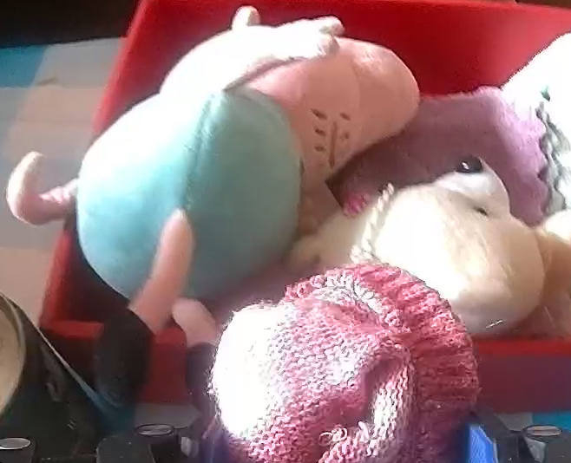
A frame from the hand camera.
For point <43, 100> and point <367, 449>, which is farther from the camera? Use a full sentence.
Of point <43, 100> and point <367, 449>, the one with the larger depth is point <43, 100>.
Camera-wise, point <519, 334> or point <564, 166>, which is closer? Use a full sentence.
Of point <519, 334> and point <564, 166>, nearest the camera position is point <519, 334>.
For this photo, is point <155, 31> or point <201, 280> closer to the camera? Use a full sentence.
From the camera's viewpoint, the closer of point <155, 31> and point <201, 280> is point <201, 280>.
